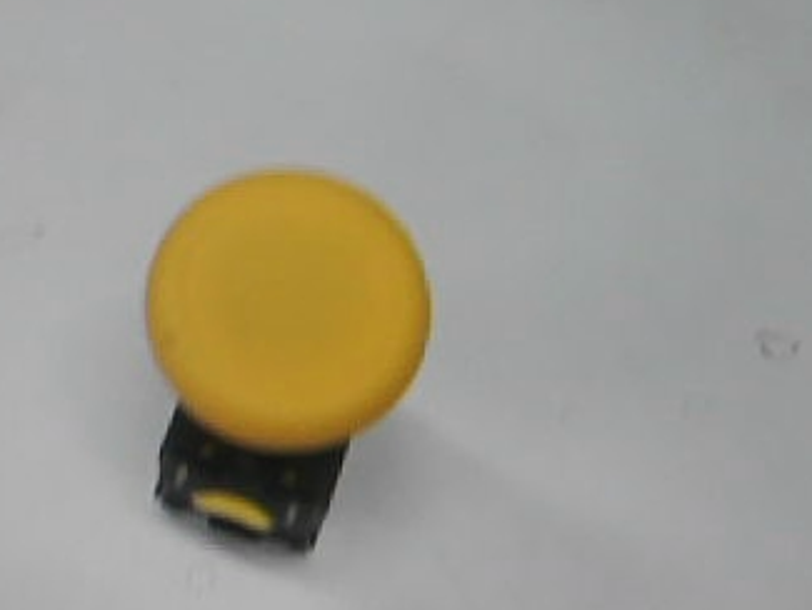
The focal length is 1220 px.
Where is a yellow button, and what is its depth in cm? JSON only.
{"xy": [291, 303], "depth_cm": 16.2}
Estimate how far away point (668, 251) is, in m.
0.261
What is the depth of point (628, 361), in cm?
25.1
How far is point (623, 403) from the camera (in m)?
0.248
